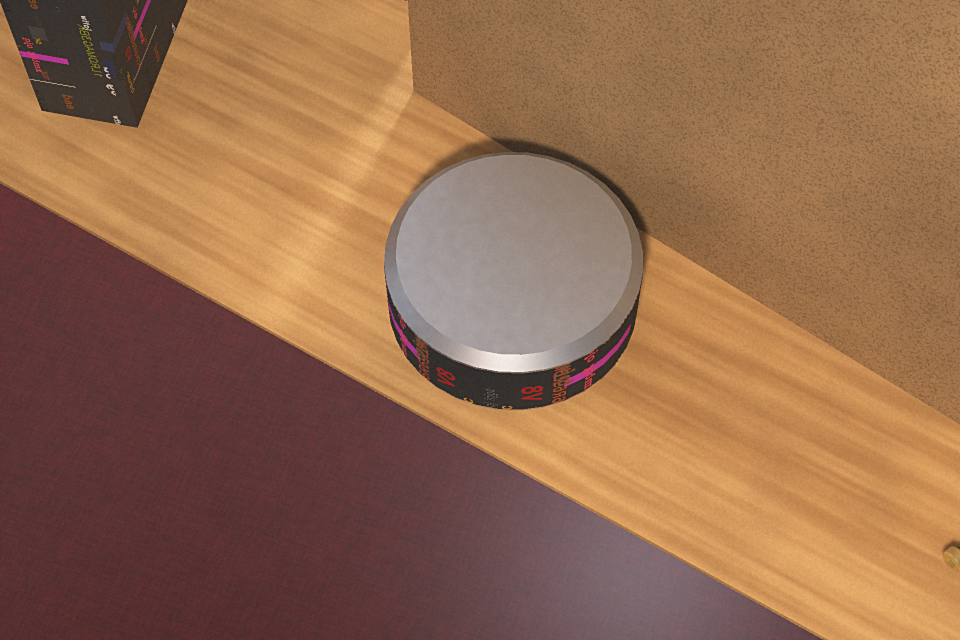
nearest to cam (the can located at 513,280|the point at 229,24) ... The can located at 513,280
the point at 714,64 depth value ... 19.5 in
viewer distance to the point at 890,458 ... 21.6 in
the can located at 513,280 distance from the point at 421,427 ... 41.5 in
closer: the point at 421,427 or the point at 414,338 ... The point at 414,338
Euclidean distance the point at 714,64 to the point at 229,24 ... 8.7 in
